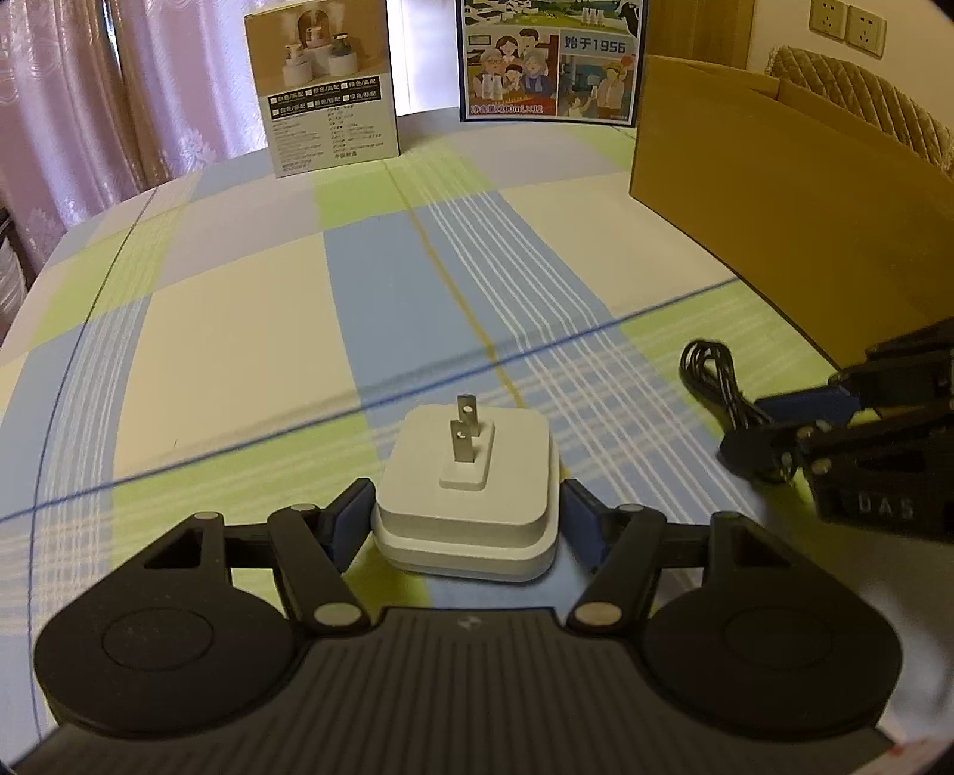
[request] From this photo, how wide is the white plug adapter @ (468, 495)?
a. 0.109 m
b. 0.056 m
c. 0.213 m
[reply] b
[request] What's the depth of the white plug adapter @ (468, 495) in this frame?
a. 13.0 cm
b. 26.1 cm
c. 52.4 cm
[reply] a
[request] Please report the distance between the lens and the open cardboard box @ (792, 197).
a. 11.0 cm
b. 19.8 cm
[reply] b
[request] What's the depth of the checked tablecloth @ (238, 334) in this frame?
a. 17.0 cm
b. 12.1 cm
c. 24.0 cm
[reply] c
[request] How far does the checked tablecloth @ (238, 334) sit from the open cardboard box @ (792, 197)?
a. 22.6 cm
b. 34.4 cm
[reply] b
